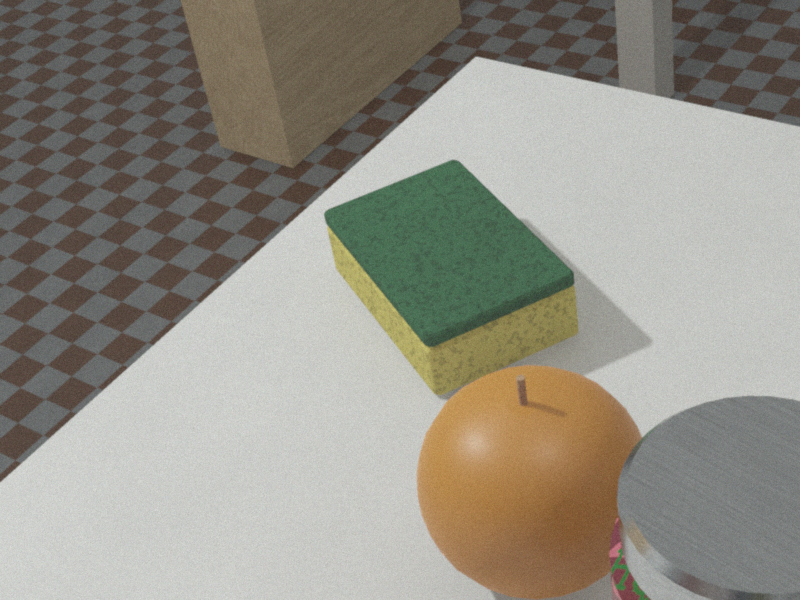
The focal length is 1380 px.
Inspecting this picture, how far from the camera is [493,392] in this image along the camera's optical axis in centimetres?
40.8

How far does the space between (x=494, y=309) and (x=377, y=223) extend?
0.073m

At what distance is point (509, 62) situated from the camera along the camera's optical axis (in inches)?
96.29

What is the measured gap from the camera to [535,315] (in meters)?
0.501

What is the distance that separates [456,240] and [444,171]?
48mm

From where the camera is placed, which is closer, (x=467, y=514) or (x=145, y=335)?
(x=467, y=514)

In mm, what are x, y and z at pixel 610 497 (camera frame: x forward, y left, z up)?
(392, -60, -56)

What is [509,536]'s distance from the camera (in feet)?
1.278

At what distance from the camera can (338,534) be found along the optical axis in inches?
18.11

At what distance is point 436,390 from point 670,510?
23.4 centimetres

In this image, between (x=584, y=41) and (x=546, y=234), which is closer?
(x=546, y=234)

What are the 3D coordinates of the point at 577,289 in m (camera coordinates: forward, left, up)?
(0.540, -0.070, 0.004)

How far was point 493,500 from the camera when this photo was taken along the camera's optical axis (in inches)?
15.32

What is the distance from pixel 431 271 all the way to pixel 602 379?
74 mm

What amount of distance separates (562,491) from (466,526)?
0.098ft

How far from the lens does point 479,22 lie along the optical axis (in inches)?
101.36

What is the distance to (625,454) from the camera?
39.8 centimetres

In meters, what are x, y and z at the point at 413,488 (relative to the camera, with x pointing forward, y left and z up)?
(0.471, -0.005, -0.064)

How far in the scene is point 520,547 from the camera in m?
0.390

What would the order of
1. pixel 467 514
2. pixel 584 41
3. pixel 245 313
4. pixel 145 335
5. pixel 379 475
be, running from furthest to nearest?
pixel 584 41, pixel 145 335, pixel 245 313, pixel 379 475, pixel 467 514

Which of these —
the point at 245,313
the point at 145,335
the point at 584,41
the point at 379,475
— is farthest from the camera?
the point at 584,41

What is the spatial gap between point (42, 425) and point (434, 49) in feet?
3.457
